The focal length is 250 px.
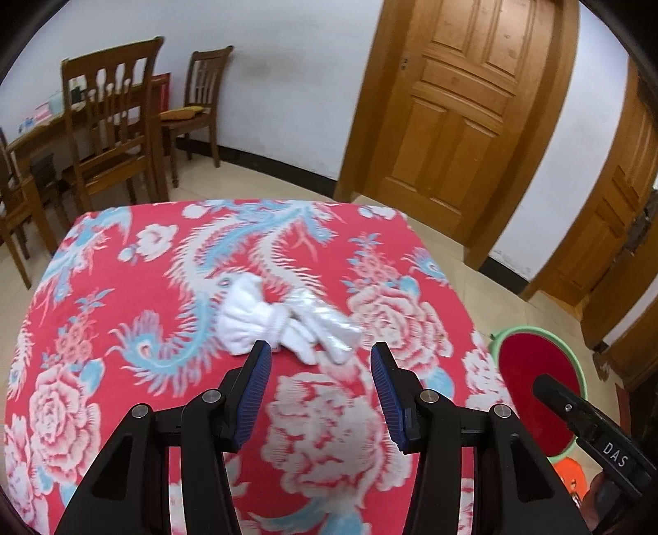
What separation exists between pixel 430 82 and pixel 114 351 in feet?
5.294

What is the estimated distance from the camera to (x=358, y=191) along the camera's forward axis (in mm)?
1551

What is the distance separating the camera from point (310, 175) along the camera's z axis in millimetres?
1492

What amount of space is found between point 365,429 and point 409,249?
26.0cm

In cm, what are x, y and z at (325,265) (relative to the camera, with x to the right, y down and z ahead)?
(0.2, -1.9, 29.6)

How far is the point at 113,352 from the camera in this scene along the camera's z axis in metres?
0.166

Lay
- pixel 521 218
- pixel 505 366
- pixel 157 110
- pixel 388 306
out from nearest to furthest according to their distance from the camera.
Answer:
pixel 388 306, pixel 505 366, pixel 157 110, pixel 521 218

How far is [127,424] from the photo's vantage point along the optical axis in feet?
0.172

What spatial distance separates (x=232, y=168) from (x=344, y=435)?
1867 millimetres

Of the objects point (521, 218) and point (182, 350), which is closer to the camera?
point (182, 350)

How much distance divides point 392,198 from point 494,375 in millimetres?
1478

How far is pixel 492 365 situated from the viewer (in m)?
0.236

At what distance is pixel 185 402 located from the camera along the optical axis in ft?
0.526

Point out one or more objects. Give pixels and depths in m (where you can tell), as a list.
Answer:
- clear plastic wrapper (329, 319)
- red floral cloth (123, 288): 0.214 m

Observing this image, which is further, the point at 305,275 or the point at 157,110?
the point at 157,110

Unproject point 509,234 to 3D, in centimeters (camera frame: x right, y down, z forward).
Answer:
(101.9, -25.6, 110.1)

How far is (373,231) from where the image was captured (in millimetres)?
366

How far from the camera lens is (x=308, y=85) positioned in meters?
1.118
